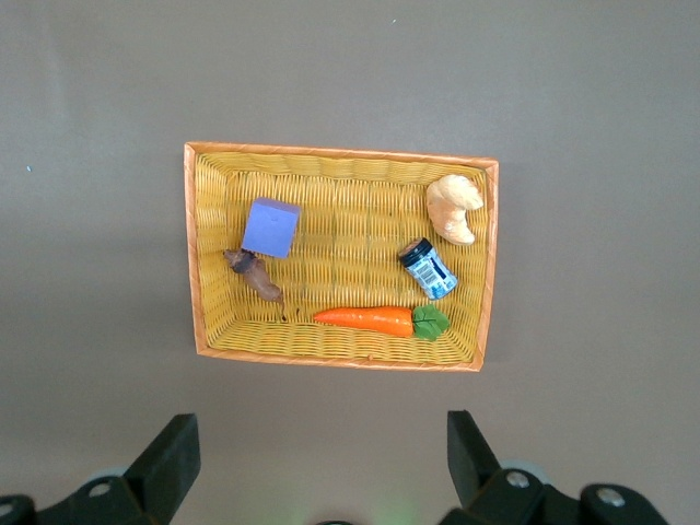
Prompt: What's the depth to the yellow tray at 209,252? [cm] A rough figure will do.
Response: Roughly 56cm

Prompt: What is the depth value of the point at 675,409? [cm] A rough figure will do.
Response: Roughly 64cm

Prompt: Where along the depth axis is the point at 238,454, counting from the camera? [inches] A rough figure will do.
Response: Roughly 26in

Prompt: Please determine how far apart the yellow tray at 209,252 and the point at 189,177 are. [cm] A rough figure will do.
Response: Roughly 10cm

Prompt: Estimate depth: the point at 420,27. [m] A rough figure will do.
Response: Roughly 0.55m

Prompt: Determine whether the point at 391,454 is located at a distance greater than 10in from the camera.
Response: Yes

